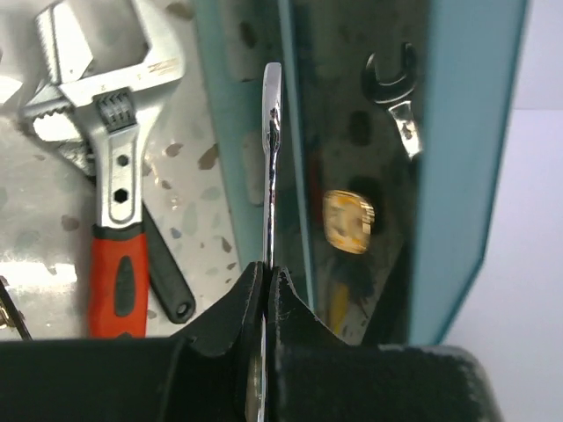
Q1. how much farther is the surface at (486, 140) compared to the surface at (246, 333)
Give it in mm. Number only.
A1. 204

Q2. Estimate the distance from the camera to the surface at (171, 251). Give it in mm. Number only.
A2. 258

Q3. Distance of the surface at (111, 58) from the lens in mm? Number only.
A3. 198

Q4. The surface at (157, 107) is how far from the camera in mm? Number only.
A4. 199

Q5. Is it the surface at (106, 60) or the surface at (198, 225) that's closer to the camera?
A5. surface at (106, 60)

